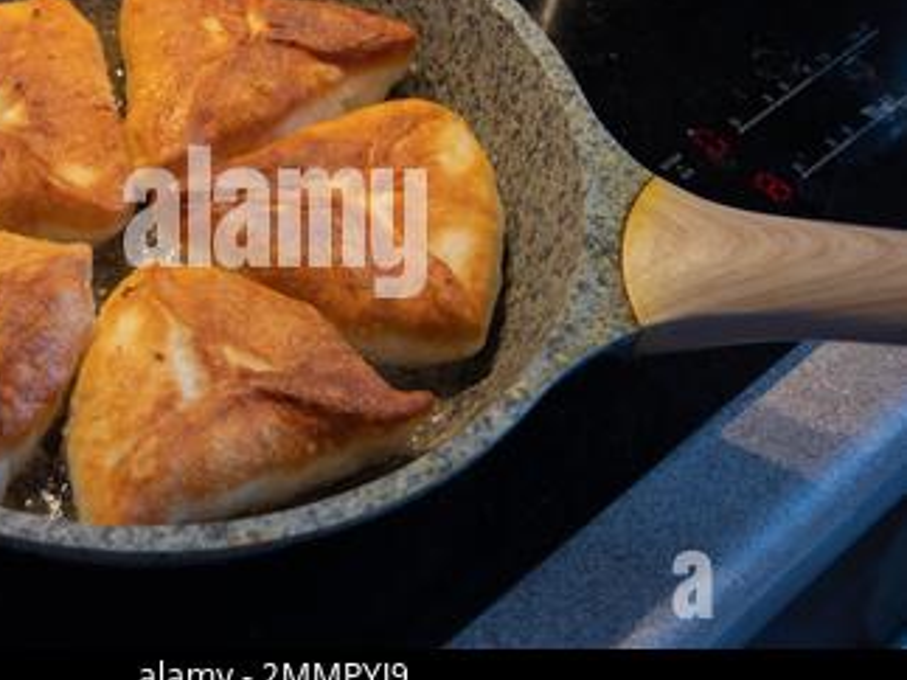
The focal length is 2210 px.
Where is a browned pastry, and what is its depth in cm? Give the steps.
Location: (220, 403)
Edges: (71, 408), (431, 394)
Span in pixels = √((431 − 71)² + (408 − 394)²) = 360 px
Real span ≈ 10.2 cm
Distance from the camera = focal length × real span / span in pixels = 2210 × 10.2 / 360 = 62.6 cm
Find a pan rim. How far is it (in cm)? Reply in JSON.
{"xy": [226, 535], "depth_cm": 57.7}
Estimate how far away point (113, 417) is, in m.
0.625
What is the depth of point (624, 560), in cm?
63.5
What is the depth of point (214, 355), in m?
0.636
